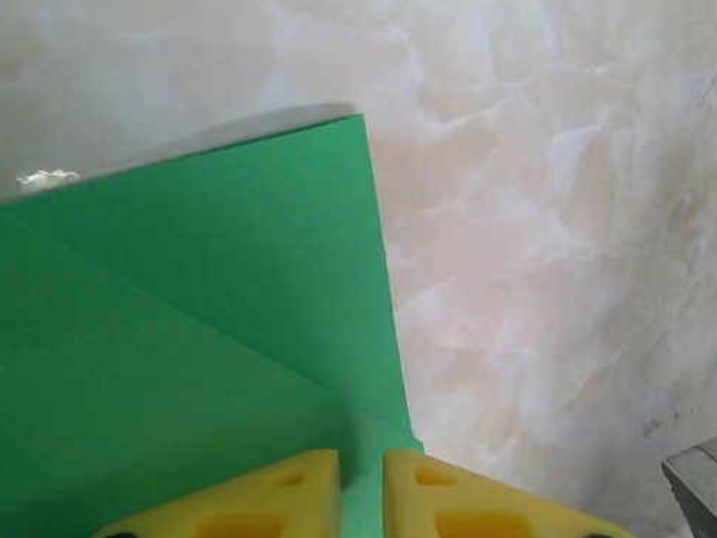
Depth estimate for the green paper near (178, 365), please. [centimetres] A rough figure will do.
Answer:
About 7 cm
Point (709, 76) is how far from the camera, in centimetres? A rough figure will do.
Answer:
About 17 cm
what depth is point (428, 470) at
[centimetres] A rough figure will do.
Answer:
About 8 cm
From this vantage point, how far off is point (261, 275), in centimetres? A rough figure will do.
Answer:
About 8 cm
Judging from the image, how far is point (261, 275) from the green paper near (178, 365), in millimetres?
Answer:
About 16 mm
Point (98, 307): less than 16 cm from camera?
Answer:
Yes
